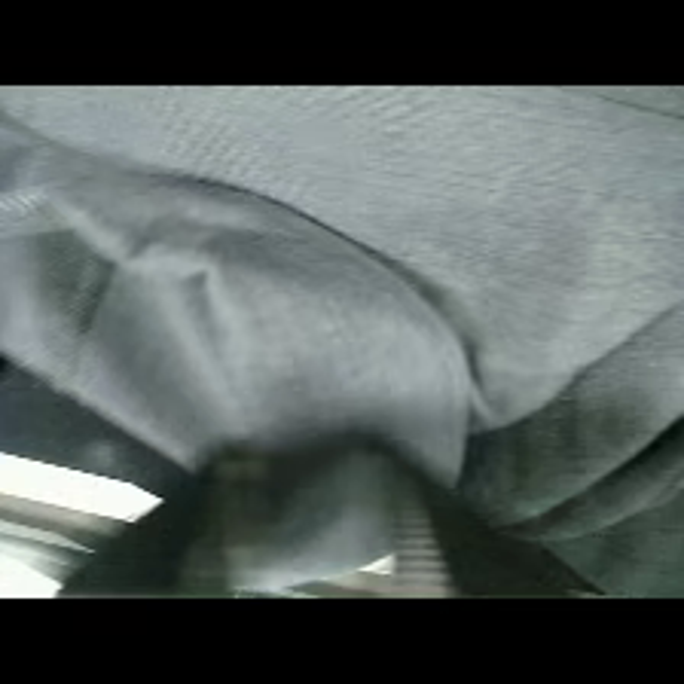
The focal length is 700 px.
Of point (169, 575) and point (74, 493), the one farther from the camera is point (74, 493).
Relative to the camera, point (425, 529) sits at a depth of 11.8cm.
Measured from the camera, the farther of point (44, 569) and point (160, 526) is point (44, 569).
Looking through the camera, point (163, 566) is about 10.4cm away.
The vector from point (44, 569) to point (74, 493) has a length of 3.7cm.
The real-world distance between point (425, 529) and point (123, 502) is approximately 17.2cm.
Along the camera's viewing axis, point (123, 502) is 26.4cm out.
